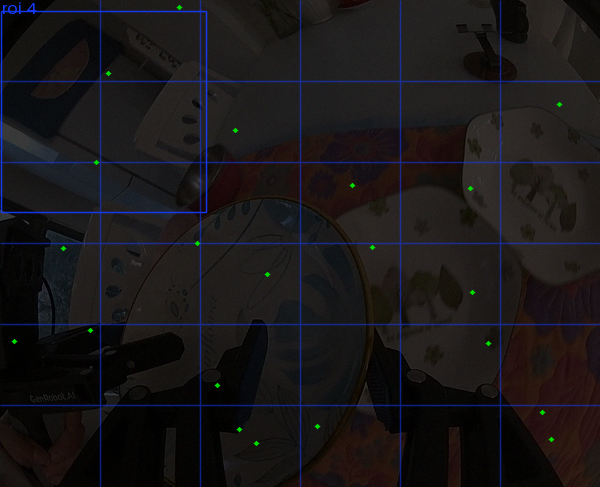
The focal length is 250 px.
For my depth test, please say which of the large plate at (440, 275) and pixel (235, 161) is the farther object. Pixel (235, 161).
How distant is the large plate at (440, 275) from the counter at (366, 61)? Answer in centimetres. Approx. 40.6 cm.
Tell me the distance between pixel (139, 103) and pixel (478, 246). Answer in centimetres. Approx. 122.2 cm.
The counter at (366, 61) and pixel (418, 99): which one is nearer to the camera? Pixel (418, 99).
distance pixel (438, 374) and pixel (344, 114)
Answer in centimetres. Approx. 36.0 cm.
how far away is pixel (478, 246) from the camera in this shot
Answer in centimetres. Approx. 17.7 cm.
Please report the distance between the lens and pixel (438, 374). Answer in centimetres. Approx. 17.3 cm.
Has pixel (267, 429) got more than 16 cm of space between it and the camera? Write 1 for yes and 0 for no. 0
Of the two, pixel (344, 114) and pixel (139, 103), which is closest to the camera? Pixel (344, 114).
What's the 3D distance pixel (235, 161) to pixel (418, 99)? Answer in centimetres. Approx. 28.5 cm.
